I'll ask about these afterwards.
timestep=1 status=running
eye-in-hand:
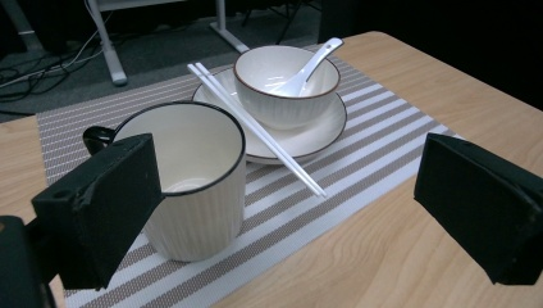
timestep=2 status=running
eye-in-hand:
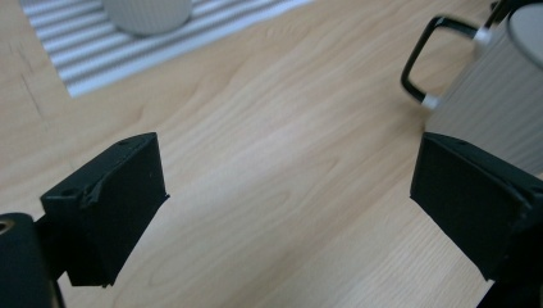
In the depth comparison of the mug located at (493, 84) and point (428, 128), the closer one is the mug located at (493, 84).
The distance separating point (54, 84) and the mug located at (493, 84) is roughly 33.7 centimeters.
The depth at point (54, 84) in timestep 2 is 24.3 centimeters.
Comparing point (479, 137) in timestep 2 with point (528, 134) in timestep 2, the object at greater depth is point (479, 137) in timestep 2.
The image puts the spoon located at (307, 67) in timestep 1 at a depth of 32.4 centimeters.
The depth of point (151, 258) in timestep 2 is 17.3 centimeters.
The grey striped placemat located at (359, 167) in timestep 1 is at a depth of 31.7 centimeters.
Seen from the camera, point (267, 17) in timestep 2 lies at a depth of 31.6 centimeters.
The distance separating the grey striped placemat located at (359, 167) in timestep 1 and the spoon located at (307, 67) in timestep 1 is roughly 13.0 centimeters.
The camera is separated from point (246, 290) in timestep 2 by 16.8 centimeters.
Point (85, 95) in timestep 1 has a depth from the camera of 133.4 centimeters.
